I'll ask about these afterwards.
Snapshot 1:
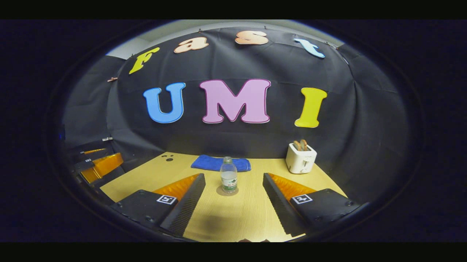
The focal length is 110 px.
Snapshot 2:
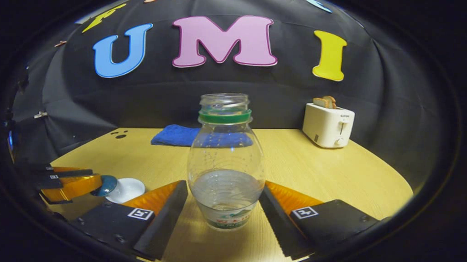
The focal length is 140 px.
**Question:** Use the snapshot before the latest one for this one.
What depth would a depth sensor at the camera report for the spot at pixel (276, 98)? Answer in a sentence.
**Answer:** The camera depth at the spot at pixel (276, 98) is 476 millimeters.

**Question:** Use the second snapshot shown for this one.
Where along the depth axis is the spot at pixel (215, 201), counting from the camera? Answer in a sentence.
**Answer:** The spot at pixel (215, 201) appears at a camera distance of 94 millimeters.

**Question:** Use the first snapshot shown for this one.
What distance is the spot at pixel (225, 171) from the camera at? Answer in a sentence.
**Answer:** The camera depth at the spot at pixel (225, 171) is 319 millimeters.

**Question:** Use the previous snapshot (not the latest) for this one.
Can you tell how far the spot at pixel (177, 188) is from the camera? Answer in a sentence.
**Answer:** From where the picture was taken, the spot at pixel (177, 188) is about 90 millimeters away.

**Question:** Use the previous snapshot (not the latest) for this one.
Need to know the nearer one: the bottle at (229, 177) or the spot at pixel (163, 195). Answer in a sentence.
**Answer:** Of the bottle at (229, 177) and the spot at pixel (163, 195), the camera is closer to the spot at pixel (163, 195).

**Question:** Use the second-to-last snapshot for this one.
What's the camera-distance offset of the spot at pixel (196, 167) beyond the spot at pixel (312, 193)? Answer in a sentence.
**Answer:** The front-to-back separation from the spot at pixel (312, 193) back to the spot at pixel (196, 167) is 483 millimeters.

